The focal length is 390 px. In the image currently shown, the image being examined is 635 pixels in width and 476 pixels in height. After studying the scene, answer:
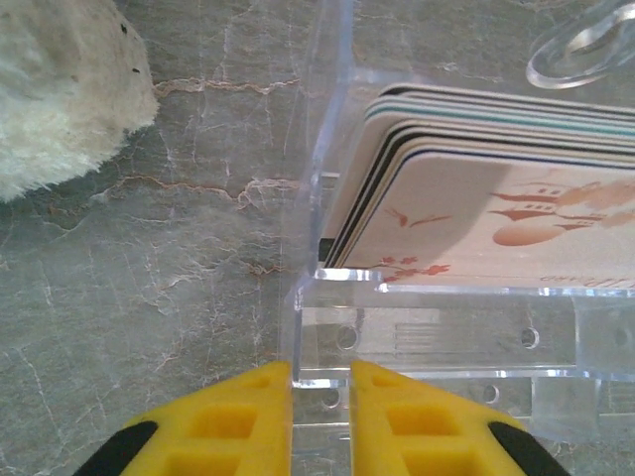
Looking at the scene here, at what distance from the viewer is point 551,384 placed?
0.506 feet

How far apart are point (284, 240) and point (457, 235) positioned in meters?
0.072

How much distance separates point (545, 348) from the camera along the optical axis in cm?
15.5

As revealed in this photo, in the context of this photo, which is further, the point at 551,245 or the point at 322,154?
the point at 322,154

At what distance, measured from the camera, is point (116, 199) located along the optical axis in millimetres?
132

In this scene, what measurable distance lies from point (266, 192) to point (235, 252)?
2.4 centimetres

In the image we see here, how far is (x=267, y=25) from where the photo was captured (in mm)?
147

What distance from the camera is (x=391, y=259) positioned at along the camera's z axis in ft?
0.305

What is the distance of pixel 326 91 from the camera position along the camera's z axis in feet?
0.488

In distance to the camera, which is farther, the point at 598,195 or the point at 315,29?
the point at 315,29

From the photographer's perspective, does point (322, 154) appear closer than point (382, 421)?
No

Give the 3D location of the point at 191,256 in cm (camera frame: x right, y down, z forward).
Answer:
(-4.5, 0.8, 13.5)

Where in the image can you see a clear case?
(437, 337)

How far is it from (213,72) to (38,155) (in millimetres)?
71

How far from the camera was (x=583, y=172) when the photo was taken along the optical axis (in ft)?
0.214

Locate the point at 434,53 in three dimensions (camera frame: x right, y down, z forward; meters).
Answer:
(0.046, -0.074, 0.158)

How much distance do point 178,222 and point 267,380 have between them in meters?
0.076

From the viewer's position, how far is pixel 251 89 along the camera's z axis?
0.471ft
